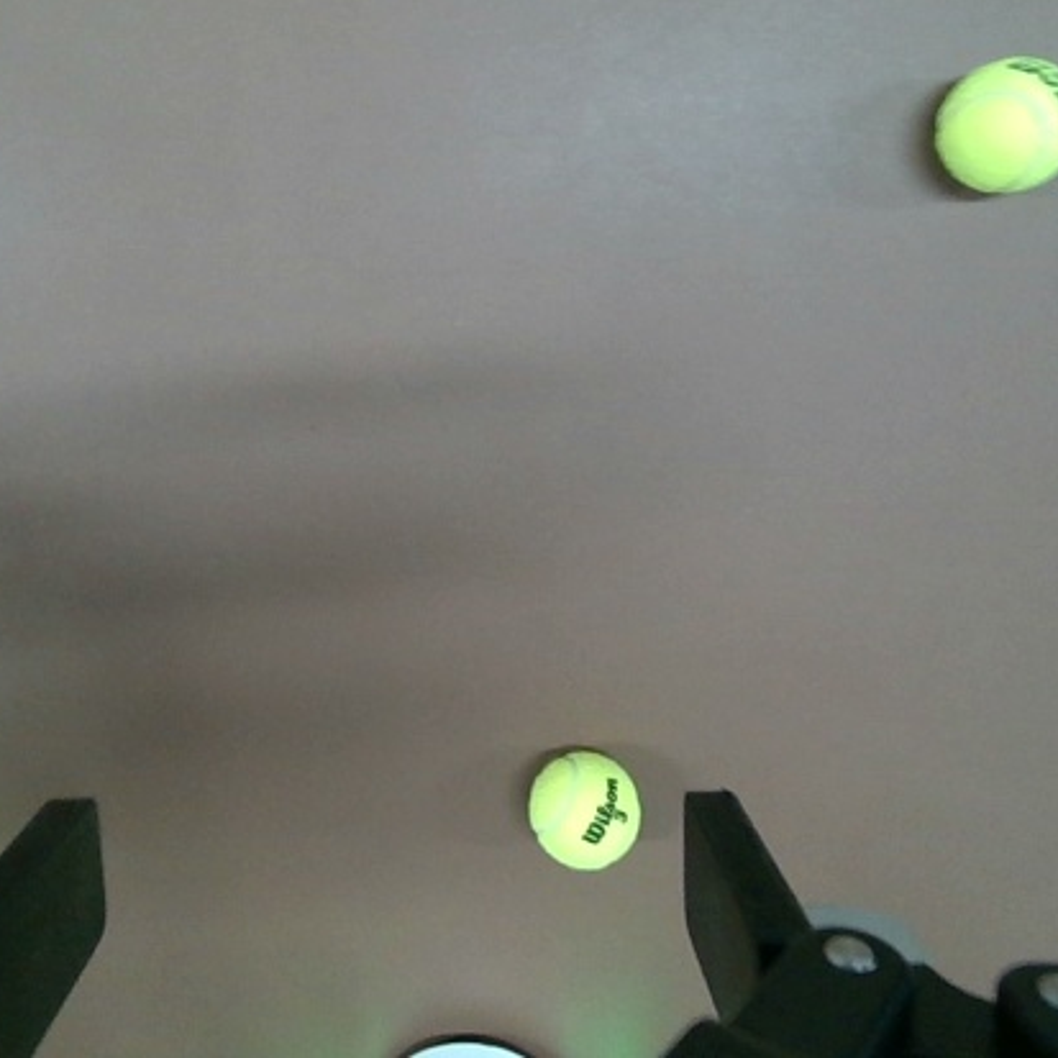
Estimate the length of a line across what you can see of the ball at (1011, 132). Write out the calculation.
True size ≈ 6.5 cm
Edge pixels: (1011, 57), (1011, 190)
Size in pixels = 190 - 57 = 133 px
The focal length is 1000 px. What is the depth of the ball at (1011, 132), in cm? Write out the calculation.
Distance = focal length · true size / size in pixels = 1000 · 6.5 / 133 = 48.9 cm
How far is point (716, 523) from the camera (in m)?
0.600
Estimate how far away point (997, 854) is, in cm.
63.4
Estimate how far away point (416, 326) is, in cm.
58.8
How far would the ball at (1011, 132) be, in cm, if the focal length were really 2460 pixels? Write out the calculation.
Distance = focal length · true size / size in pixels = 2460 · 6.5 / 133 = 120.2 cm
